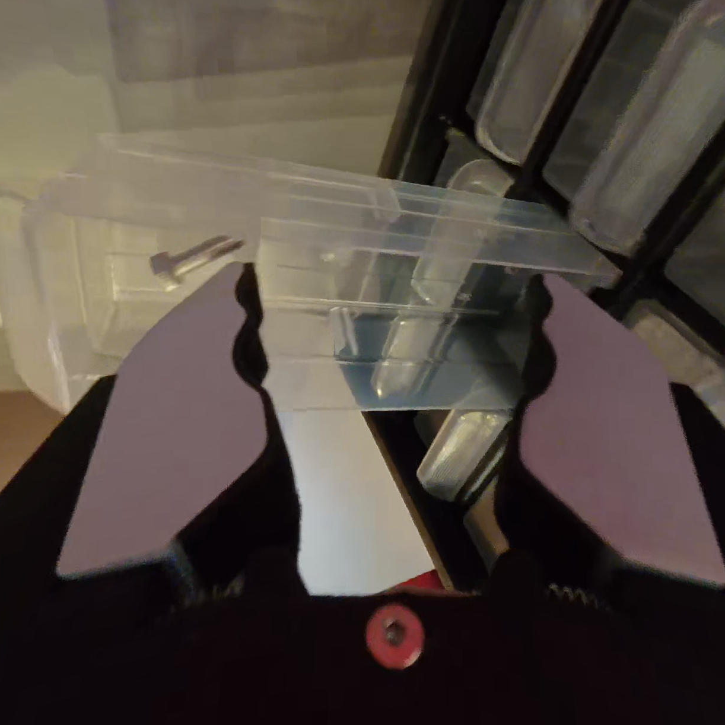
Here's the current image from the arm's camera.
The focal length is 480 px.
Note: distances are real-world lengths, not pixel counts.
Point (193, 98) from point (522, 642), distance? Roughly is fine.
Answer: That's roughly 16 centimeters.
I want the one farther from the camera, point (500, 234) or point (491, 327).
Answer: I think point (491, 327).
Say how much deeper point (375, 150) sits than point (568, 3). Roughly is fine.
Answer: 7 centimeters.
